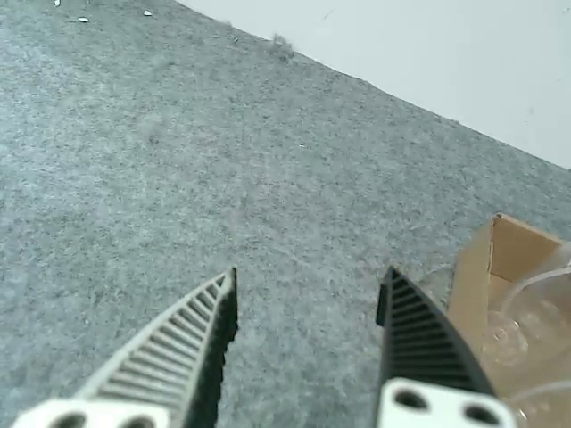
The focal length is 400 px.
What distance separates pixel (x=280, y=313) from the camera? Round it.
23 cm
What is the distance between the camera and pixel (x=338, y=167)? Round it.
32 cm
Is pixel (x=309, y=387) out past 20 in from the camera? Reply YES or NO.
NO
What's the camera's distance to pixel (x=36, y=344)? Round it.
20 cm
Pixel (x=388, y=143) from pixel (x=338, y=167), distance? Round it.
7 cm
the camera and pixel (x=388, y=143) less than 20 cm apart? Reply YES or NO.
NO
